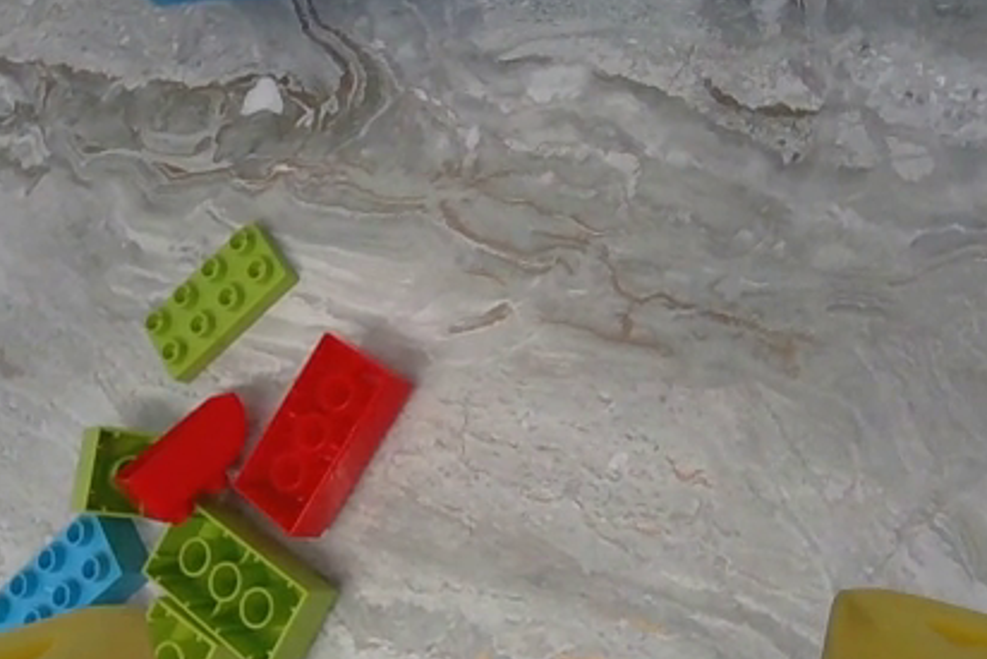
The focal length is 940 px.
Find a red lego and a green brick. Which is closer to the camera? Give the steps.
Red lego: at (343, 401), depth ≈ 32.5 cm
Green brick: at (247, 274), depth ≈ 36.2 cm
Depths: 32.5 < 36.2
Closer: red lego
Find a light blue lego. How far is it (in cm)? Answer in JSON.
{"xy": [87, 564], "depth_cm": 34.4}
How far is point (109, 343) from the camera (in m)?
0.399
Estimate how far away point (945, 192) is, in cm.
28.2
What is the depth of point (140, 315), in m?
0.396
